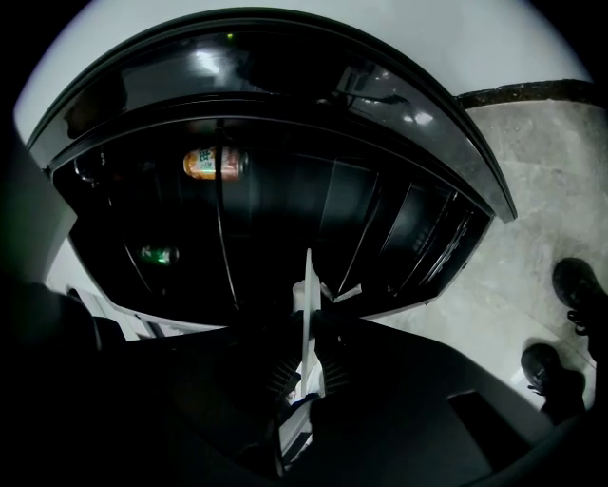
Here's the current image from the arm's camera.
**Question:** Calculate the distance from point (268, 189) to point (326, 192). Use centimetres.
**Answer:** about 16.6 centimetres

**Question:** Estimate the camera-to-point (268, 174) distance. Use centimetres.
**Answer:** about 33.7 centimetres

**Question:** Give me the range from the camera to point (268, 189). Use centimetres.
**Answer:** about 35.5 centimetres

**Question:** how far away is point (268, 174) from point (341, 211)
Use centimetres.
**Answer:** about 24.9 centimetres

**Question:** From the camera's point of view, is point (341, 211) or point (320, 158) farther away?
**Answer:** point (341, 211)

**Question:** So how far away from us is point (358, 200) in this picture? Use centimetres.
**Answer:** about 44.9 centimetres

